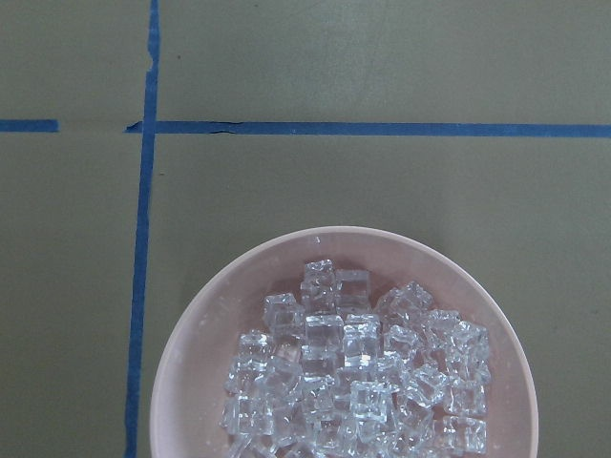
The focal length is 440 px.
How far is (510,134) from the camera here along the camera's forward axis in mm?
348

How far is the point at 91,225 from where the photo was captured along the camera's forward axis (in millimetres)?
343

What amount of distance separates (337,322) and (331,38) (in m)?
0.225

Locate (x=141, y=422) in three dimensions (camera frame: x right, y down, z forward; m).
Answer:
(-0.122, 0.145, 0.328)

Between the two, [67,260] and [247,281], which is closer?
[247,281]

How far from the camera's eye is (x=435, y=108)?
0.350m

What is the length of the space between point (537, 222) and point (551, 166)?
4.6 cm

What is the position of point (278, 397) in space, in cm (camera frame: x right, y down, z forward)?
(-1.8, 11.0, 28.6)

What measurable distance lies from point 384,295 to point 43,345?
259mm

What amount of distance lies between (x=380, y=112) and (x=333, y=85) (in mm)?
43

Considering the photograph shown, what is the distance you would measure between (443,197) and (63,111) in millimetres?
308

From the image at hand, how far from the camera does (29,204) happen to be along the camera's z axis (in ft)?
1.131

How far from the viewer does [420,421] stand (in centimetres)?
27.8

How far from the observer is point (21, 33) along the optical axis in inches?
14.11

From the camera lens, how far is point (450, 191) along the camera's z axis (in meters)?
0.344

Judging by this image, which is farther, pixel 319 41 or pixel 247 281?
pixel 319 41

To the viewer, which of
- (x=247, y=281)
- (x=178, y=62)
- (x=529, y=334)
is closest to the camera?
(x=247, y=281)

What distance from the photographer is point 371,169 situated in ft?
1.135

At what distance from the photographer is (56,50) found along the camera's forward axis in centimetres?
35.7

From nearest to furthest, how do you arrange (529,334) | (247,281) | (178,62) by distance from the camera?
1. (247,281)
2. (529,334)
3. (178,62)

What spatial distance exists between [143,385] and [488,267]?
27.6 centimetres

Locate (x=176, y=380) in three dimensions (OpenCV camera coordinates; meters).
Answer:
(-0.073, 0.086, 0.247)
